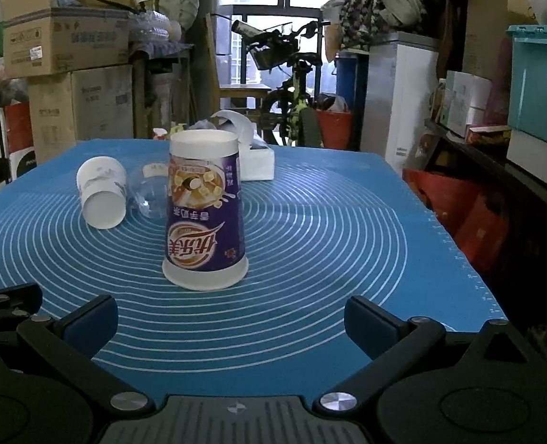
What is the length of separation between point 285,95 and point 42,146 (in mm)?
1127

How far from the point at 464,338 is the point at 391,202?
43.0 centimetres

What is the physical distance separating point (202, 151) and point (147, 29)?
4.489 ft

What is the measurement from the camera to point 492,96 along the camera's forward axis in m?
0.819

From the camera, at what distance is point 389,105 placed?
1504mm

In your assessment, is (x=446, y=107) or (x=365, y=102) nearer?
(x=446, y=107)

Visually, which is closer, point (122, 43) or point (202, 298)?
point (202, 298)

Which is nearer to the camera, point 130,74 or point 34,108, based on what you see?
point 34,108

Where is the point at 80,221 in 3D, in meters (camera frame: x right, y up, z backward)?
(-0.228, 0.000, -0.379)

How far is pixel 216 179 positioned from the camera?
0.260 m

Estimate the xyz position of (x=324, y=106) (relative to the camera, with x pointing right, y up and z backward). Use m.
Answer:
(0.338, 0.746, -2.221)

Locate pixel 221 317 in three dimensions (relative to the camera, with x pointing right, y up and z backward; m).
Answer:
(-0.038, -0.072, -0.258)

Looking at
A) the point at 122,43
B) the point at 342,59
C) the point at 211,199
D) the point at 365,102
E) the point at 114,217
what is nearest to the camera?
the point at 211,199

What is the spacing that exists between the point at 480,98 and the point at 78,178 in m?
1.068

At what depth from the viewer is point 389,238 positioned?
39.4cm

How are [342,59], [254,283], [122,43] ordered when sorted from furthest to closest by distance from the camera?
1. [342,59]
2. [122,43]
3. [254,283]

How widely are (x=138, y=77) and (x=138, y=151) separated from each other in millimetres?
887

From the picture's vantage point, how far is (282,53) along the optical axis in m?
1.554

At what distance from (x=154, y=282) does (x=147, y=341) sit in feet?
0.235

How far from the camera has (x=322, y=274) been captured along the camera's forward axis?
32.2 cm

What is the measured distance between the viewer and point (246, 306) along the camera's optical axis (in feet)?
0.898

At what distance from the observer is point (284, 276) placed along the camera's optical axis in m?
0.315

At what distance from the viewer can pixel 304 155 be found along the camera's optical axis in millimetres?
679
